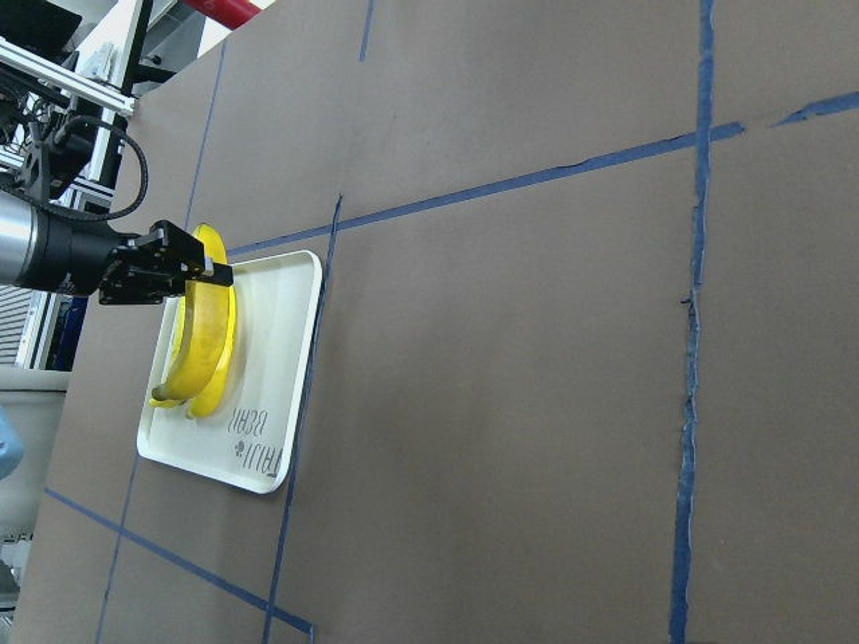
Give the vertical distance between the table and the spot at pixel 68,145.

It's 24.7 centimeters up.

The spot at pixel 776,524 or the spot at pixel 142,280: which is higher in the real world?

The spot at pixel 142,280 is higher.

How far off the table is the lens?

It's 37.8 centimeters up.

